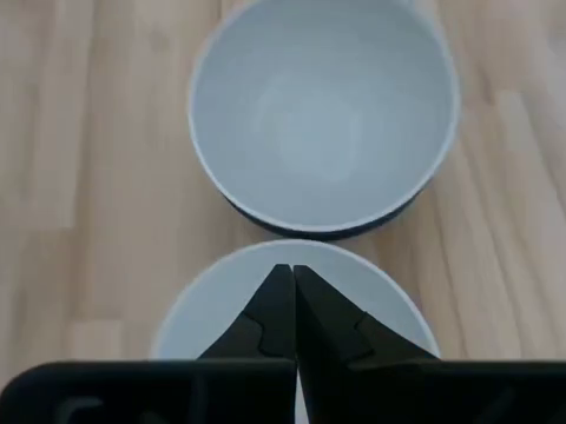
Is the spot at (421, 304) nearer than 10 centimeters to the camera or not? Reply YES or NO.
NO
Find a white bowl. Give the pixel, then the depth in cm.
(201, 324), 22 centimeters
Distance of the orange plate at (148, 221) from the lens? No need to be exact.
I can't tell, because I don't see any orange plate.
